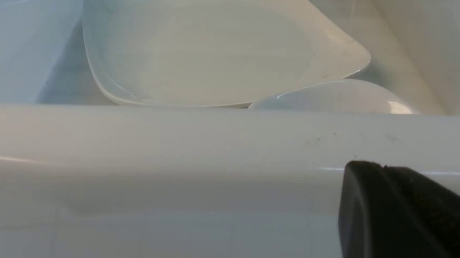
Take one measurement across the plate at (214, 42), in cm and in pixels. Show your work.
Actual size ≈ 24.8 cm
Edge pixels: (87, 55), (342, 30)
Size in the image = √((342 − 87)² + (55 − 30)²) = 256 px
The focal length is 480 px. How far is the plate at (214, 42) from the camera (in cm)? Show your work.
Distance from the camera = focal length × actual size ÷ size in the image = 480 × 24.8 ÷ 256 = 46.5 cm
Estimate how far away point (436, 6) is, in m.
0.415
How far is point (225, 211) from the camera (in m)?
0.148
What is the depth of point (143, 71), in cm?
41.5
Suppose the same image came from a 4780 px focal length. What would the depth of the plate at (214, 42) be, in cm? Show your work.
Distance from the camera = focal length × actual size ÷ size in the image = 4780 × 24.8 ÷ 256 = 463.1 cm
